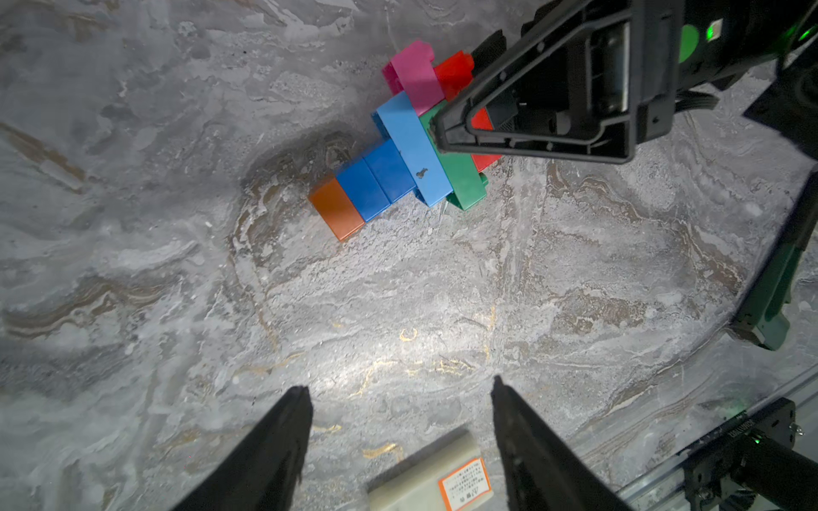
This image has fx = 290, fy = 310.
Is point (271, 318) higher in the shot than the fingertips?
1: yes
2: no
1

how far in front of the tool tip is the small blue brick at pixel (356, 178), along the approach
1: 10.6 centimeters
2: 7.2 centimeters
1

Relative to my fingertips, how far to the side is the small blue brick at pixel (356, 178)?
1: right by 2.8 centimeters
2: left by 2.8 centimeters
2

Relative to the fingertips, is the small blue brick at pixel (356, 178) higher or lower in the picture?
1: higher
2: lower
1

